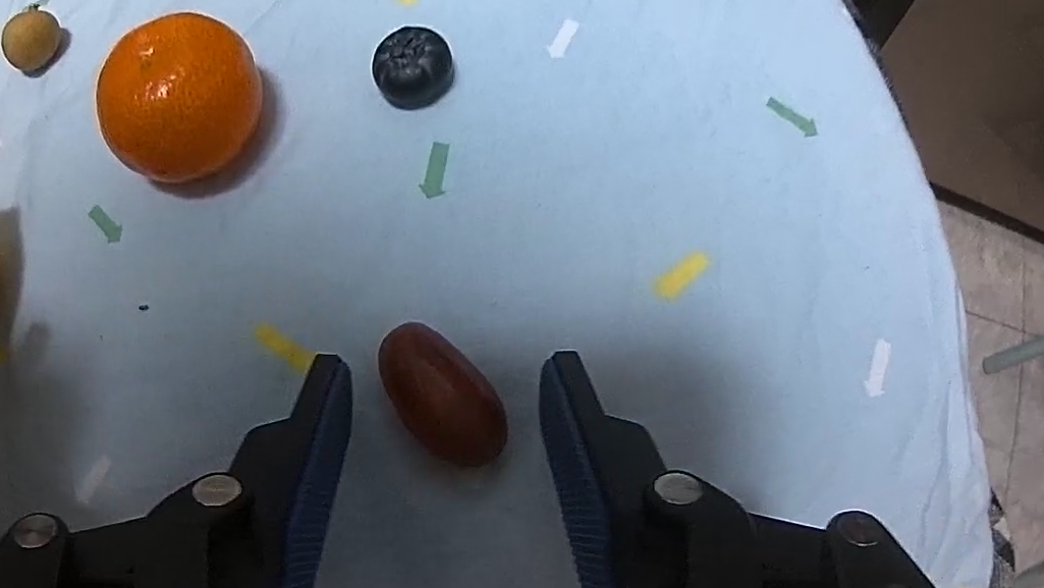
> Check whether the width of the blueberry is under 4 cm.
yes
